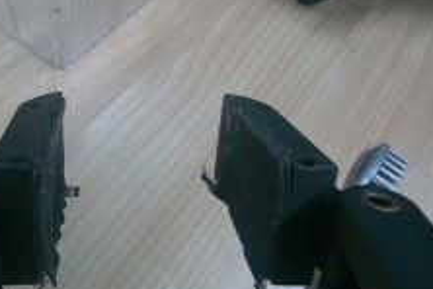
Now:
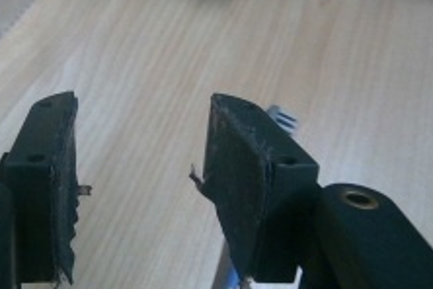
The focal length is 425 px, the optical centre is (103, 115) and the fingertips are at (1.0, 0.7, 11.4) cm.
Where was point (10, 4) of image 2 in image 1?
out of view
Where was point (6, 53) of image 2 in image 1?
[119, 43]
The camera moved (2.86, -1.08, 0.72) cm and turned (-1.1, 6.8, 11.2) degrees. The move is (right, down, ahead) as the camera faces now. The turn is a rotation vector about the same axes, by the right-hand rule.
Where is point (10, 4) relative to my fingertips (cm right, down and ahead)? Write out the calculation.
In image 1: out of view, so can't triangulate
Depth ≈ 26.2 cm
Right of the camera = (x − centre x) × depth ÷ focal length = (10 − 103) × 26.2 ÷ 425 = -5.7 cm
Down from the camera = (y − centre y) × depth ÷ focal length = (4 − 115) × 26.2 ÷ 425 = -6.8 cm
From the fingertips = (right, down, depth) − fingertips = (-5.7, -6.8, 26.2) − (1.0, 0.7, 11.4) = (-6.7, -7.5, 14.8) cm
Between the fingers? no
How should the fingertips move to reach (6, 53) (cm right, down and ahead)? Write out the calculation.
In image 1: (119, 43)
Lens distortion: small
With the camera's turn undone = (119, 43) rotated by (1.1, -6.8, -11.2) degrees = (54, 37)
Parallax in x = 54 − 6 = 48 px
Pixels from centre = 54 − 103 = -49 px
Depth = (focal length × move right − pixels from centre × move ahead) ÷ parallax = (425 × 2.86 − (-49) × 0.72) ÷ 48 = (1215.5 − (-35.28)) ÷ 48 = 1250.78 ÷ 48 = 26.1 cm
Right of the camera = (x − centre x) × depth ÷ focal length = (6 − 103) × 26.1 ÷ 425 = -6.0 cm
Down from the camera = (y − centre y) × depth ÷ focal length = (53 − 115) × 26.1 ÷ 425 = -3.8 cm
From the fingertips = (right, down, depth) − fingertips = (-6.0, -3.8, 26.1) − (1.0, 0.7, 11.4) = (-7.0, -4.5, 14.7) cm
Between the fingers? no
